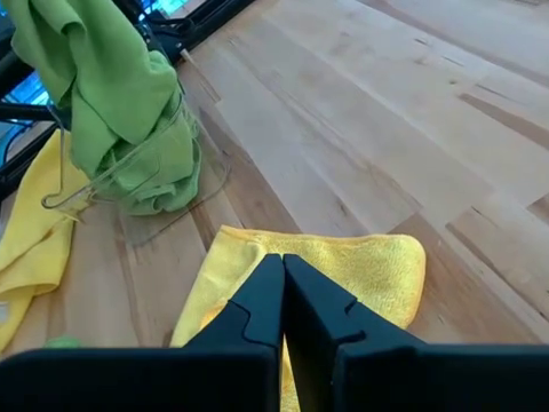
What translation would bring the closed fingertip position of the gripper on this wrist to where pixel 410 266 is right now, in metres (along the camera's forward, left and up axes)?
(0.146, -0.087, -0.021)

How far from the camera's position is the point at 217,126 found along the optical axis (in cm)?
46.4

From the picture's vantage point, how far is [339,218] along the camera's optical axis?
322mm

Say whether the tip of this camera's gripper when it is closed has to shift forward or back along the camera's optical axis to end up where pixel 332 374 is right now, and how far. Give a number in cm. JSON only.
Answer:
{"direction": "back", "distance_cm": 4.6}

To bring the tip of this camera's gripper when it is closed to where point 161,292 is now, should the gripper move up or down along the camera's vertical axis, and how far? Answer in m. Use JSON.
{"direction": "down", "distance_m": 0.067}

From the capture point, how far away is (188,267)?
1.193 ft

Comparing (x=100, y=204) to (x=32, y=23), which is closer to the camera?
(x=32, y=23)

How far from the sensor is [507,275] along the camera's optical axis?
0.811ft

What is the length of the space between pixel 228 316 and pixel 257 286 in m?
0.015

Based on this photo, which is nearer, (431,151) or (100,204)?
(431,151)

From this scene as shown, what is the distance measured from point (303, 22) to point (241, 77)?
11.1cm

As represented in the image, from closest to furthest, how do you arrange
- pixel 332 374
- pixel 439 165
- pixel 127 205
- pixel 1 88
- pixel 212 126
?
pixel 332 374, pixel 439 165, pixel 127 205, pixel 212 126, pixel 1 88

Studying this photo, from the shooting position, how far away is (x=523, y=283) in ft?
0.791

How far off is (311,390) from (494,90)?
331mm

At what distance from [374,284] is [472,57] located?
0.783 feet

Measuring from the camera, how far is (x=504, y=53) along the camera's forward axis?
1.108ft

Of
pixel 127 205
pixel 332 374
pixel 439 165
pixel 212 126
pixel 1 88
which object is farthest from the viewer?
pixel 1 88

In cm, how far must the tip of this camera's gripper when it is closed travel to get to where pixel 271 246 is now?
22.1

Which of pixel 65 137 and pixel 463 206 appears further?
pixel 65 137

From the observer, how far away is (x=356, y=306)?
0.243 feet

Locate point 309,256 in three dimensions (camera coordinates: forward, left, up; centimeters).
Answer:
(30.9, -2.8, -4.2)

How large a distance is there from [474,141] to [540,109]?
0.168 ft

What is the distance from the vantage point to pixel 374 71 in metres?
0.396

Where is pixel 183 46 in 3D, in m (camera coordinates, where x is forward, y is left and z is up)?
(0.598, 0.149, 0.261)

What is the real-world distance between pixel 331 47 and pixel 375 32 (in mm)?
52

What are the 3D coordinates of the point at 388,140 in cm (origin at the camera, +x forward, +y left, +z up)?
(34.2, -10.2, 5.9)

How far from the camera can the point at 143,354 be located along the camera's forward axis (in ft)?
0.112
